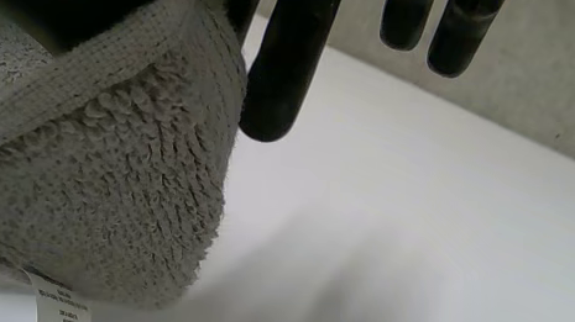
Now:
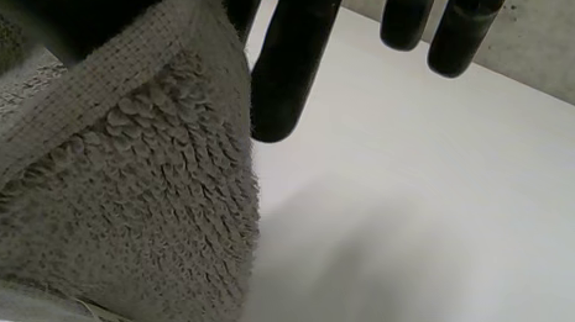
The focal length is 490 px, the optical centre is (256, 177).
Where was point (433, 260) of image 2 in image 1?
[357, 271]
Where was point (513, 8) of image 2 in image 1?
hidden
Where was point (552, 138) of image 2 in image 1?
[473, 155]
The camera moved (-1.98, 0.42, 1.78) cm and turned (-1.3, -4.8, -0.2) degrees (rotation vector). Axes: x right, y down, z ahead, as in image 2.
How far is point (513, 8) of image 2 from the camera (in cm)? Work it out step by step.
Match in image 1: hidden, so can't triangulate
Estimated depth ≈ 59.0 cm
